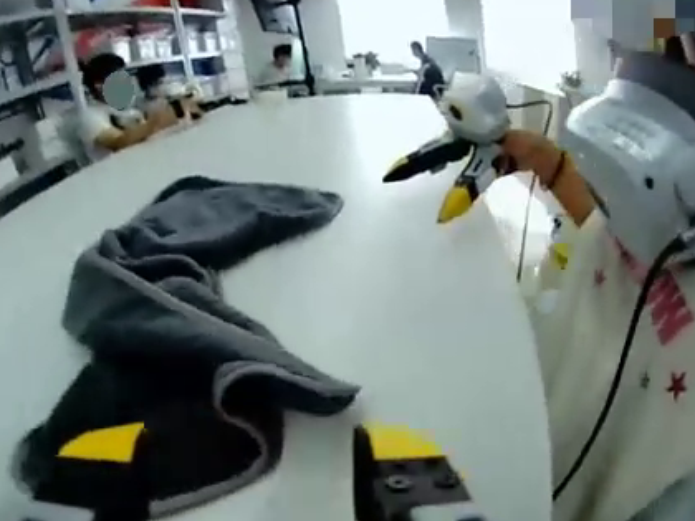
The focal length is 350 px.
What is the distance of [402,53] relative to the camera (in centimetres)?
472.9

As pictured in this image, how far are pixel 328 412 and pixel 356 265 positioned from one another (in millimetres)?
194

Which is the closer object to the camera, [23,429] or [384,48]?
[23,429]

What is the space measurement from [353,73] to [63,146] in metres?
2.896

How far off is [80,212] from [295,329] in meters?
0.621

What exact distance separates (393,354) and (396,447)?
17.9cm

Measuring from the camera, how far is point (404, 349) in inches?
10.91

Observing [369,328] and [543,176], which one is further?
[543,176]

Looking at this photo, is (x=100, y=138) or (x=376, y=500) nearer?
(x=376, y=500)

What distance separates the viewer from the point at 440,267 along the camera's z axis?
1.235ft

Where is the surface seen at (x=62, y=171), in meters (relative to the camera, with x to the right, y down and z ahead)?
(-2.146, -0.734, 1.953)

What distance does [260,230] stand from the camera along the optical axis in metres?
0.419

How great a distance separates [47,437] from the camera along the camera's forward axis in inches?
5.95

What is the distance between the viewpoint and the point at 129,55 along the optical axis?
7.572 feet

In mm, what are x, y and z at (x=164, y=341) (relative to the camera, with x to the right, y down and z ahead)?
(-124, 57, 211)

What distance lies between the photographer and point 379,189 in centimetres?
57.3

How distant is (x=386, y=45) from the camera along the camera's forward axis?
4707 millimetres

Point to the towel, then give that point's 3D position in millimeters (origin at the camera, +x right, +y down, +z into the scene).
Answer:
[191,328], at (-107, 48, 221)
